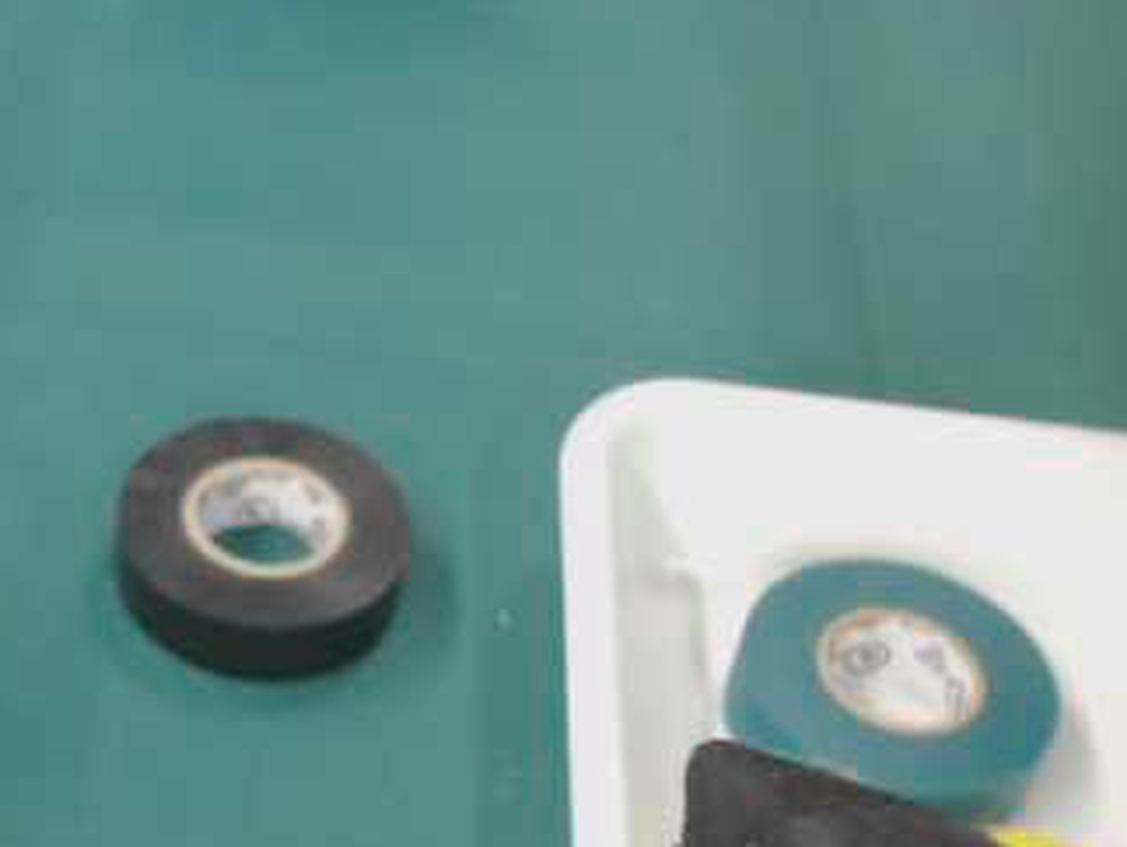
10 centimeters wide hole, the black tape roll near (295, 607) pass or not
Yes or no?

yes

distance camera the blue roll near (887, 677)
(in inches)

19.8 inches

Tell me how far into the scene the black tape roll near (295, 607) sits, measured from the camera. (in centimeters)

48.1 centimeters

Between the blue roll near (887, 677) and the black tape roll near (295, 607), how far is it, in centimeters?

13.3 centimeters

